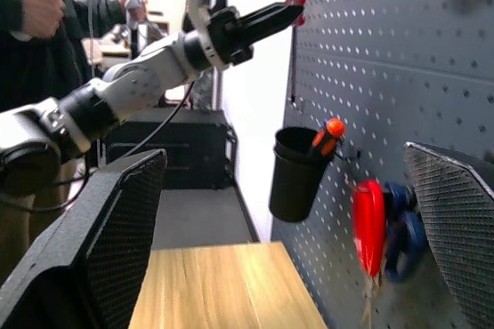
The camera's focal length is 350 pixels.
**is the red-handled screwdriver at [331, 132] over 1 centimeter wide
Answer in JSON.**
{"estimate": true}

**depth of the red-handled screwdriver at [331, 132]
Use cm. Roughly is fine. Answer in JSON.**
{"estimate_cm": 40}

